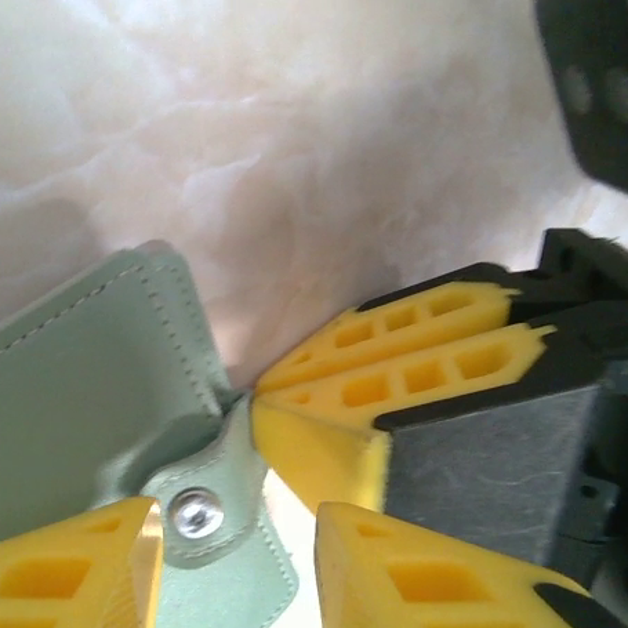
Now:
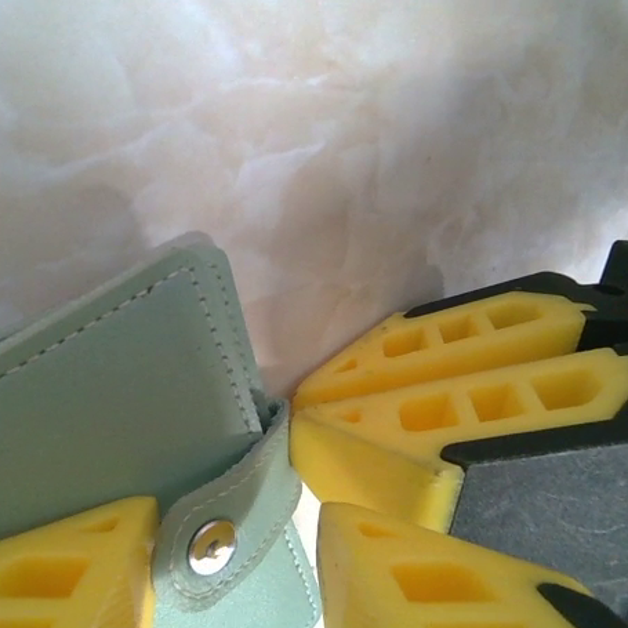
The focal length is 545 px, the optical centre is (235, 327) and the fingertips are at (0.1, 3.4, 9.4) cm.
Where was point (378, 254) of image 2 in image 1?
[325, 253]
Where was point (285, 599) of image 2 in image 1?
[260, 575]
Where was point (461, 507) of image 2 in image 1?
[393, 469]
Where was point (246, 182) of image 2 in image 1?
[191, 194]
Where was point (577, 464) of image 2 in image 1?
[486, 423]
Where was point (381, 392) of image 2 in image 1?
[328, 376]
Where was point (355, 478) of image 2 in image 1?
[304, 453]
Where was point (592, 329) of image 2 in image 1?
[517, 310]
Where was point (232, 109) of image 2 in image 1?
[172, 130]
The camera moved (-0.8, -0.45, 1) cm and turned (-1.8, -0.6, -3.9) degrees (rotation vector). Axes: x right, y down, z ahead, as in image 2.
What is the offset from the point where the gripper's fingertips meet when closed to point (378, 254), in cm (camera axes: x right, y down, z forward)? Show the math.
In image 1: (325, 253)
Lens distortion: small
Without the rotation = (325, 253) rotated by (1.8, 0.6, 3.9) degrees = (337, 242)
Parallax in x = 337 - 378 = -41 px
Pixels from centre = 337 - 235 = 102 px
Depth = (focal length * move right - pixels from centre * move ahead) / parallax = (545 * (-0.8) - 102 * 1) / (-41) = (-436 - 102) / (-41) = -538 / (-41) = 13.1 cm
Right of the camera = (x - centre x) * depth / focal length = (378 - 235) * 13.1 / 545 = 3.4 cm
Down from the camera = (y - centre y) * depth / focal length = (254 - 327) * 13.1 / 545 = -1.8 cm
From the fingertips = (right, down, depth) - fingertips = (3.4, -1.8, 13.1) - (0.1, 3.4, 9.4) = (3.3, -5.2, 3.7) cm
If I closed now, would that point be between the fingertips? no
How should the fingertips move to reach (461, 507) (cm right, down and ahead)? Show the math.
In image 1: (393, 469)
Lens distortion: small
Without the rotation = (393, 469) rotated by (1.8, 0.6, 3.9) degrees = (389, 462)
Parallax in x = 389 - 461 = -72 px
Pixels from centre = 389 - 235 = 154 px
Depth = (focal length * move right - pixels from centre * move ahead) / parallax = (545 * (-0.8) - 154 * 1) / (-72) = (-436 - 154) / (-72) = -590 / (-72) = 8.2 cm
Right of the camera = (x - centre x) * depth / focal length = (461 - 235) * 8.2 / 545 = 3.4 cm
Down from the camera = (y - centre y) * depth / focal length = (507 - 327) * 8.2 / 545 = 2.7 cm
From the fingertips = (right, down, depth) - fingertips = (3.4, 2.7, 8.2) - (0.1, 3.4, 9.4) = (3.3, -0.7, -1.2) cm
If I closed now, would that point be between the fingertips? maybe
